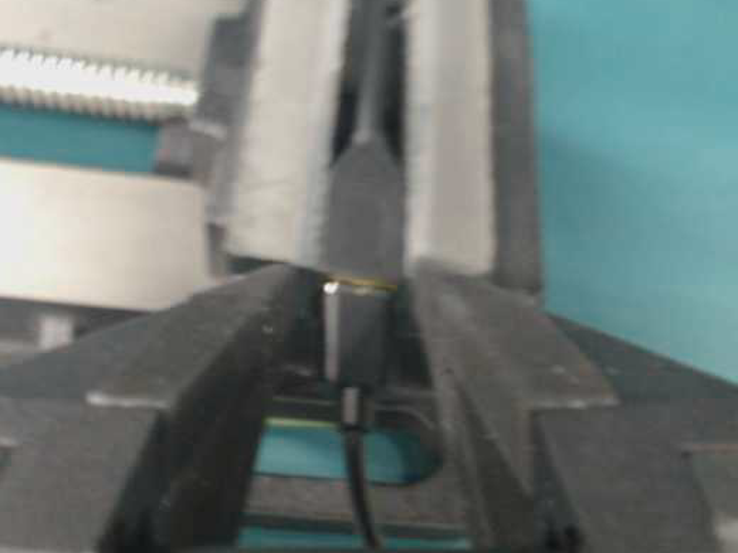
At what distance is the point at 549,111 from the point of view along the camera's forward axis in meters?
0.28

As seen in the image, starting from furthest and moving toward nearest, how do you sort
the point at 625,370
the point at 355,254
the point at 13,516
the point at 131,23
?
the point at 131,23 > the point at 355,254 > the point at 625,370 > the point at 13,516

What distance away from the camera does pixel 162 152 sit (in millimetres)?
231

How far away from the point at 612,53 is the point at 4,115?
185mm

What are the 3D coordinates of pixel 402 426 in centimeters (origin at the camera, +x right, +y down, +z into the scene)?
(0.8, 3.5, 21.7)

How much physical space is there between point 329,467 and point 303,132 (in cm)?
7.9

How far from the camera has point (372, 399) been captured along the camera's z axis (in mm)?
175

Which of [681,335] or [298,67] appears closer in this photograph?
[298,67]

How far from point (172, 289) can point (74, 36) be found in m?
0.08

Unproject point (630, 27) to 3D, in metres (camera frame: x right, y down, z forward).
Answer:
(0.086, -0.082, 0.303)

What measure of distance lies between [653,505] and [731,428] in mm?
16

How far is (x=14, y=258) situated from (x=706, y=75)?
21.9cm

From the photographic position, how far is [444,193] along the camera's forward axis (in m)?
0.19

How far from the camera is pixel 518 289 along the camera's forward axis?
192 millimetres

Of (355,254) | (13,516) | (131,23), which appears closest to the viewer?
(13,516)

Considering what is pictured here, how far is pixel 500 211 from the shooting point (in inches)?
7.94

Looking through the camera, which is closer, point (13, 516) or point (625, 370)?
point (13, 516)

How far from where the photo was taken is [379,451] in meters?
0.22

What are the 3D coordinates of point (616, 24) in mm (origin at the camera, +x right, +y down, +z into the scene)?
(81, -83, 303)

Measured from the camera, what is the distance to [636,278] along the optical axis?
0.26 metres

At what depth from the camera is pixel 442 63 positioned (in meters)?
0.21

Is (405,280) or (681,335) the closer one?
(405,280)

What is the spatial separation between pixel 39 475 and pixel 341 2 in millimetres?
163
